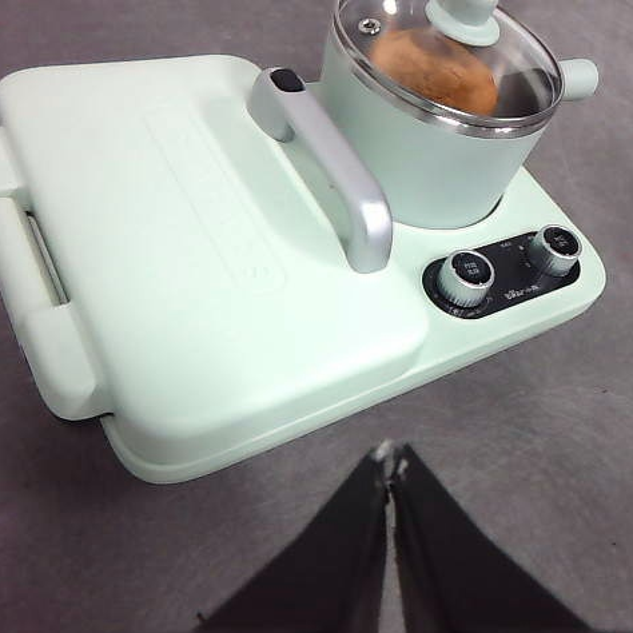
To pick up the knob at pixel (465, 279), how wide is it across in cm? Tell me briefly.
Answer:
About 3.2 cm, judging by the image.
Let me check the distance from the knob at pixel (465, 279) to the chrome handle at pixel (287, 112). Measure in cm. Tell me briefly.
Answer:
I get 14.4 cm.
